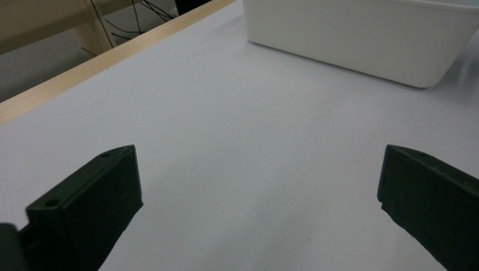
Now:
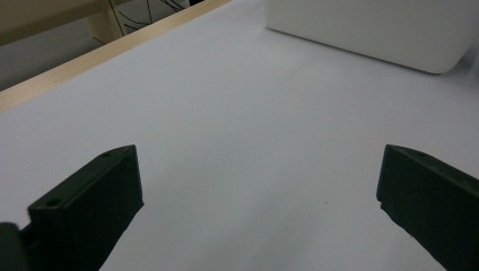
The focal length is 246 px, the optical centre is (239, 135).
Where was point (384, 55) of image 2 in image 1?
[369, 69]
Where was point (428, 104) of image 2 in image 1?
[416, 121]
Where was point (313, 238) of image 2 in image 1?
out of view
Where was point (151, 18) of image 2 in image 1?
[140, 27]
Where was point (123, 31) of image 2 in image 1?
[111, 40]
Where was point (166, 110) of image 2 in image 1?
[141, 136]
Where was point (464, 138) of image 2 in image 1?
[454, 159]
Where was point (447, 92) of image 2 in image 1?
[435, 107]
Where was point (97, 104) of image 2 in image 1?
[68, 132]
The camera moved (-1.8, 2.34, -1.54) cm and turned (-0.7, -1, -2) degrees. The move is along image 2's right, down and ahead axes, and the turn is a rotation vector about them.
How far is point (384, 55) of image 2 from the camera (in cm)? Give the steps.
Match in image 1: (369, 69)
Lens distortion: small
Without the rotation = (369, 69) rotated by (0.7, 1, 2) degrees = (377, 70)
Disparity in y = 70 − 55 = 15 px
Pixels from centre = 70 − 135 = -65 px
Depth = (focal length × move down − pixels from centre × move ahead) / disparity = (246 × 2.34 − (-65) × (-1.54)) / 15 = (575.64 − 100.1) / 15 = 475.54 / 15 = 31.7 cm
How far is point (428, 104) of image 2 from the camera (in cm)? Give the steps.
Match in image 1: (416, 121)
Lens distortion: small
Without the rotation = (416, 121) rotated by (0.7, 1, 2) degrees = (423, 124)
Disparity in y = 124 − 104 = 20 px
Pixels from centre = 124 − 135 = -11 px
Depth = (focal length × move down − pixels from centre × move ahead) / disparity = (246 × 2.34 − (-11) × (-1.54)) / 20 = (575.64 − 16.94) / 20 = 558.7 / 20 = 27.9 cm
